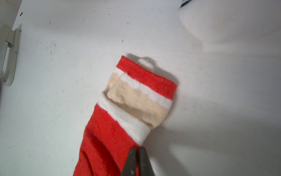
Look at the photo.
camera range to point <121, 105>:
115 mm
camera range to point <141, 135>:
98 mm
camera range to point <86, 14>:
185 mm
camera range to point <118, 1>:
157 mm
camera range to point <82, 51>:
174 mm
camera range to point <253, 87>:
85 mm
